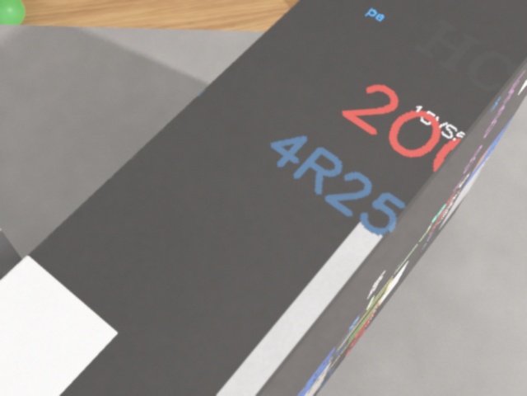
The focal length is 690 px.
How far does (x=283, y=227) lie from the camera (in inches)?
6.28

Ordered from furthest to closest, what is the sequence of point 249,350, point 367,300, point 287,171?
1. point 367,300
2. point 287,171
3. point 249,350

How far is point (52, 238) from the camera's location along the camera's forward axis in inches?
6.17

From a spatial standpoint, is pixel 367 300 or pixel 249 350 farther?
pixel 367 300

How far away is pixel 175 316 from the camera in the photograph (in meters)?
0.149

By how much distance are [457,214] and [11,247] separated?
23.4 centimetres

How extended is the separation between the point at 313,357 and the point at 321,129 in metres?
0.062

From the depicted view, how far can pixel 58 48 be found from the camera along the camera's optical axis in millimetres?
393

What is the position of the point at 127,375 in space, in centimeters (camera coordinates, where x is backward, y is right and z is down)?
(-14.3, -2.8, 3.7)

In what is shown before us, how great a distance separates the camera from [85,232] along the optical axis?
0.517 ft

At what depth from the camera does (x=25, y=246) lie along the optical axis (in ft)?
1.100

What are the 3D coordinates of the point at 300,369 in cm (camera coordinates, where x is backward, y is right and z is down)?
(-17.7, 0.9, 4.4)

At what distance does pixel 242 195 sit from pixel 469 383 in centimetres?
19.5

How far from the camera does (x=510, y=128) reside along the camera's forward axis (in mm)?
376

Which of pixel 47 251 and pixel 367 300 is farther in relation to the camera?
pixel 367 300

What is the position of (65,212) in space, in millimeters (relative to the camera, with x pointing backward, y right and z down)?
(-344, -98, 7)

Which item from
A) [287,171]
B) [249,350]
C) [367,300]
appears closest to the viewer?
[249,350]

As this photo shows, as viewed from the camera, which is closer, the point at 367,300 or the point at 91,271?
the point at 91,271

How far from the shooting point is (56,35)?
0.397m

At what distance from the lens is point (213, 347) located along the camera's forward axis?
146mm

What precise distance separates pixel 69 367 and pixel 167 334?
0.069 ft

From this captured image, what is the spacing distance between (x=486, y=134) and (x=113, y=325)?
133mm

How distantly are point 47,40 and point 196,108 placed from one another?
25.4 cm
